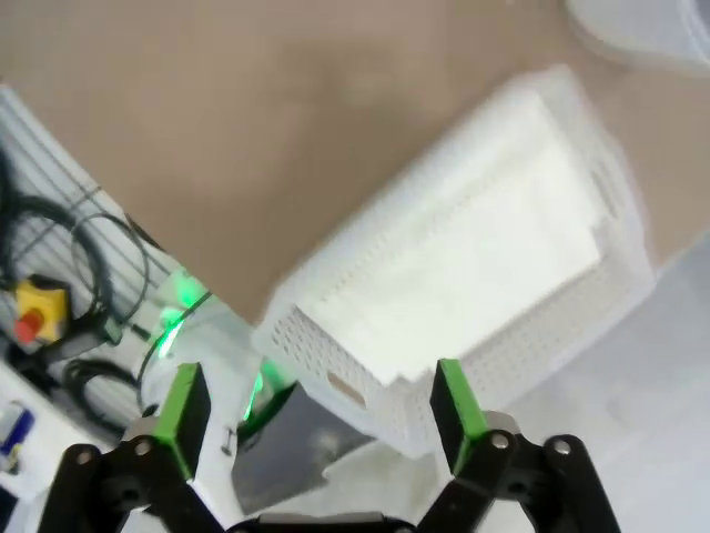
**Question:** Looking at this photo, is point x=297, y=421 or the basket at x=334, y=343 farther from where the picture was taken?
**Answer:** point x=297, y=421

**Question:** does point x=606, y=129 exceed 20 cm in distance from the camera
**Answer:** yes

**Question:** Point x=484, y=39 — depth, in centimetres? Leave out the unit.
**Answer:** 26.0

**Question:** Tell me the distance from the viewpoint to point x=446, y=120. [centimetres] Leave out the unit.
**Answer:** 29.3

